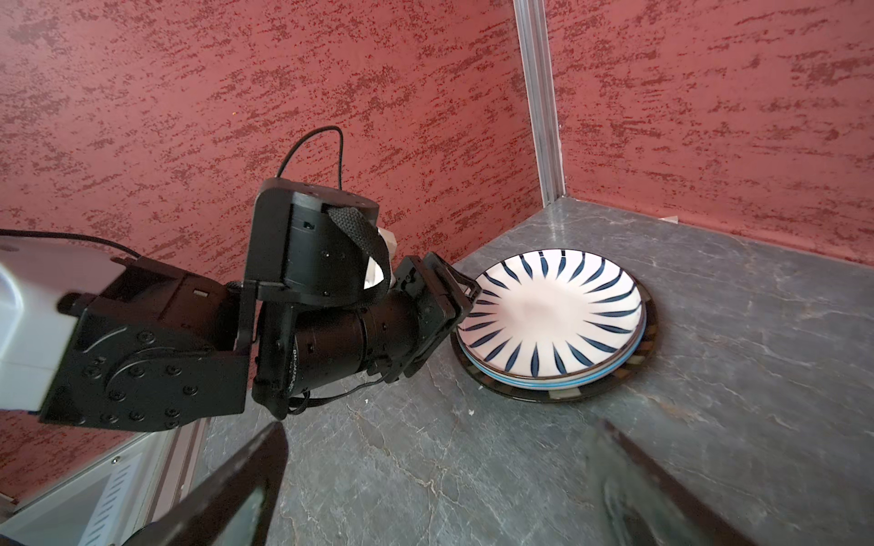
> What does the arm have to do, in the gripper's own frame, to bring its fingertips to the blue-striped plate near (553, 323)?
Move the gripper 14 centimetres right, 12 centimetres down and 21 centimetres forward.
